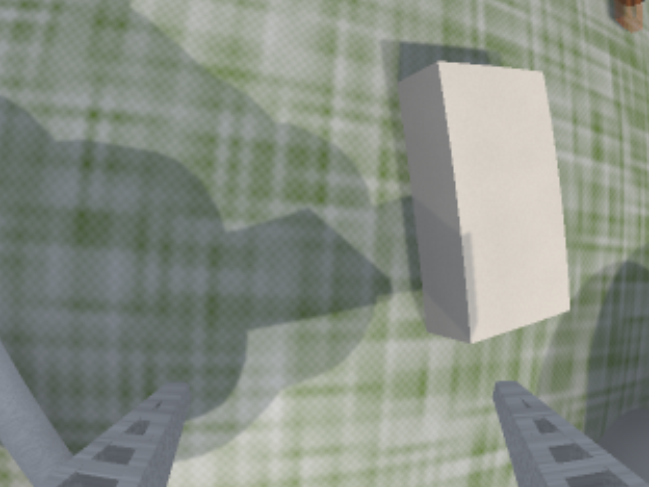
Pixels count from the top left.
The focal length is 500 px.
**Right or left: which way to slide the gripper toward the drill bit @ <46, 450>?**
That's left.

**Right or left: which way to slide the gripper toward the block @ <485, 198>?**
That's right.

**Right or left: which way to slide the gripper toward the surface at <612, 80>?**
That's right.

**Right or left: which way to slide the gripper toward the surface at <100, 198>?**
That's left.

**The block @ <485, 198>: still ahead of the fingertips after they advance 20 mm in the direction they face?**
yes

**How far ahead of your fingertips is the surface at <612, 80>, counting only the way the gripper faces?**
99 mm.

